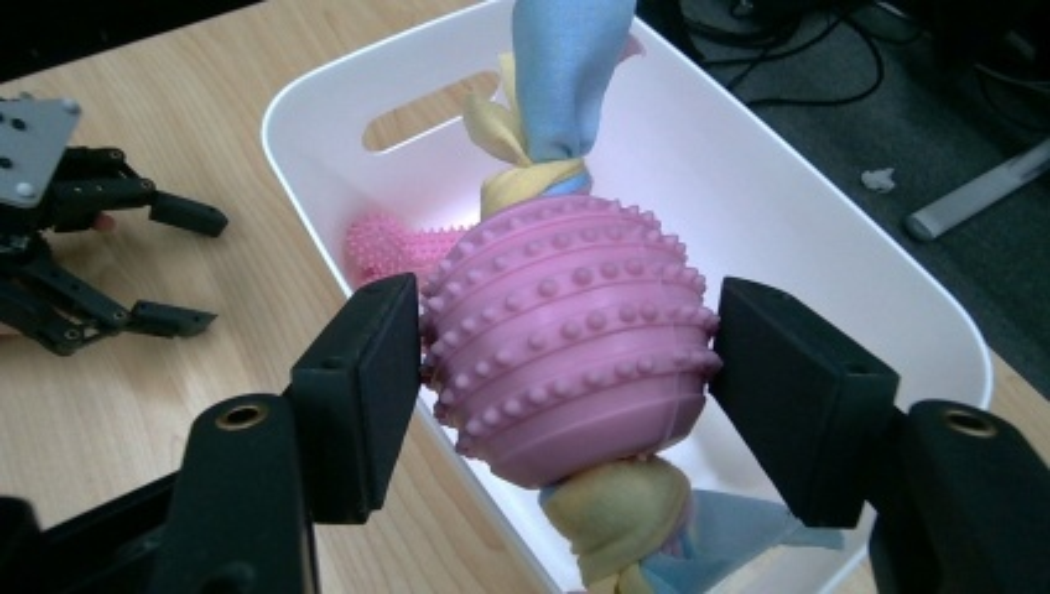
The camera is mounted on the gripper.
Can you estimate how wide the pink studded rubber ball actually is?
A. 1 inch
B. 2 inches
B. 2 inches
